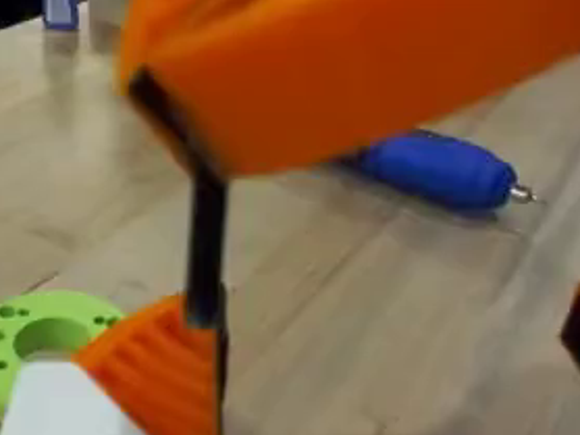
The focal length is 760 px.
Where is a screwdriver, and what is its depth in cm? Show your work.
Pixel: (431, 165)
Edge pixels: (431, 201), (455, 137)
Apparent size = √((455 − 431)² + (201 − 137)²) = 68 px
Physical size ≈ 4.8 cm
Distance from the camera = focal length × physical size ÷ apparent size = 760 × 4.8 ÷ 68 = 53.6 cm
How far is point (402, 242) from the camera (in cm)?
51.6
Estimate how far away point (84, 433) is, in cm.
11.5
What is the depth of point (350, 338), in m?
0.435
